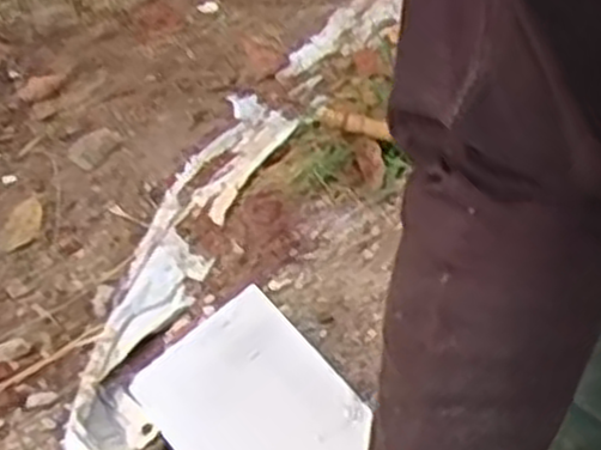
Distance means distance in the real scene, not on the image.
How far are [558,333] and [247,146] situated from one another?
1301mm

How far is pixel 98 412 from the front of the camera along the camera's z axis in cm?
127.1

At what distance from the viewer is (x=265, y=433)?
3.635 ft

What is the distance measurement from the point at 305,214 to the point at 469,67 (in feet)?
3.779

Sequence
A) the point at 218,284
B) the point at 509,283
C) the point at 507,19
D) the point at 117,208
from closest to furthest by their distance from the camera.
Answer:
the point at 507,19, the point at 509,283, the point at 218,284, the point at 117,208

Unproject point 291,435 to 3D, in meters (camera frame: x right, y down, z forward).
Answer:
(-0.009, 0.241, 1.088)

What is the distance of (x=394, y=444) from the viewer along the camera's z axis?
377mm

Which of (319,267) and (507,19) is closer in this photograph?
(507,19)

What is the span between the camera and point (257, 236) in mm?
1460

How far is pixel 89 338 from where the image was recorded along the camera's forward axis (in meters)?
1.385

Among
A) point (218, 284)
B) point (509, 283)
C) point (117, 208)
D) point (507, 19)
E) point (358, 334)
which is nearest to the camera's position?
point (507, 19)

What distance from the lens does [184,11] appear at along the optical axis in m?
1.928

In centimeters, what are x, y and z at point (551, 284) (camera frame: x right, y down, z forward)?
(9.9, 2.3, 36.3)

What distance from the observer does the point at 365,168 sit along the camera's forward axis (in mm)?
1523

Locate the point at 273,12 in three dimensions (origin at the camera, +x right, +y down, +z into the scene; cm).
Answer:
(-5.3, -43.7, 195.2)

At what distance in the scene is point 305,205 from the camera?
1.480 metres

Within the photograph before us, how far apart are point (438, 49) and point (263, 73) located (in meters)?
1.511

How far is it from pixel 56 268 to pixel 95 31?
550mm

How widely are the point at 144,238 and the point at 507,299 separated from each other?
4.015ft

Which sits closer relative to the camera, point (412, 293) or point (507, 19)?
point (507, 19)

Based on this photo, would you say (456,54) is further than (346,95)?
No

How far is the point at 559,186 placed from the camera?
34.3 cm

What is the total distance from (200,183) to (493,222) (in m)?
1.255
